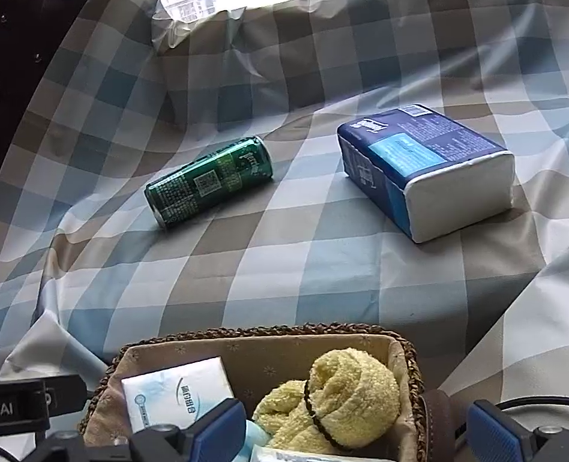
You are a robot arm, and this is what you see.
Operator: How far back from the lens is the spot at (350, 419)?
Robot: 219 mm
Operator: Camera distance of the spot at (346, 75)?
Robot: 699 mm
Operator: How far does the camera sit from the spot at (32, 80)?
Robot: 732 mm
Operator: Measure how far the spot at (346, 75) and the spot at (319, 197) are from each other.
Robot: 331 mm
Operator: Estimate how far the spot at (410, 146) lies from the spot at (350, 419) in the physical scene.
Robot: 237 mm
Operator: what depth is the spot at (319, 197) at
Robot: 458 mm
